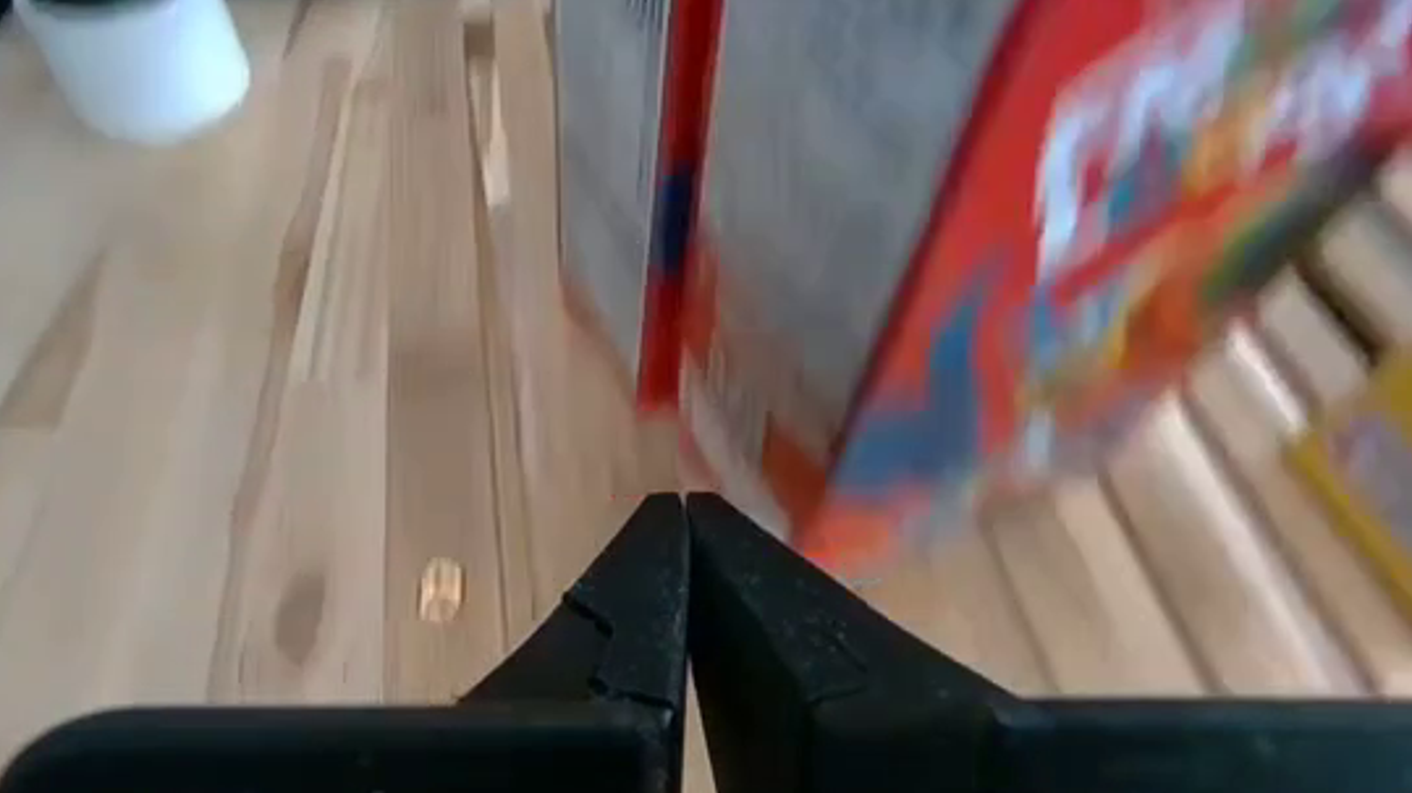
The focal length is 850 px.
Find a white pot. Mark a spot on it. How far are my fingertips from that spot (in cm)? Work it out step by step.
Where the fingertips would meet: pixel (694, 527), depth ≈ 10.9 cm
White pot: pixel (142, 53), depth ≈ 43.8 cm
Ahead = object depth − fingertip depth = 43.8 − 10.9 = 32.9 cm
Right of the fingertips ≈ -25.5 cm
Down from the fingertips ≈ -19.0 cm
Straight-line distance = √(ahead² + right² + down²) = √(32.9² + (-25.5)² + (-19.0)²) = 45.8 cm
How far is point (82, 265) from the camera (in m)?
0.42
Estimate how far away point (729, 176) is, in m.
0.10
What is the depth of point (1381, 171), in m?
0.10
